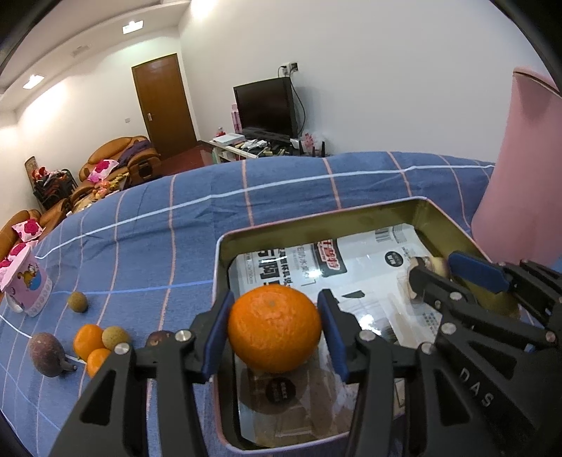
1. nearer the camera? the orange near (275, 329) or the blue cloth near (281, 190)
orange
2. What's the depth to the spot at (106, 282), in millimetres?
202
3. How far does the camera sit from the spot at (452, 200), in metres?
0.200
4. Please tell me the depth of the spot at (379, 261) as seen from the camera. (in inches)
7.1
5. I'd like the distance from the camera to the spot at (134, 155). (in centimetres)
253.1
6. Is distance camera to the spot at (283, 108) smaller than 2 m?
Yes.
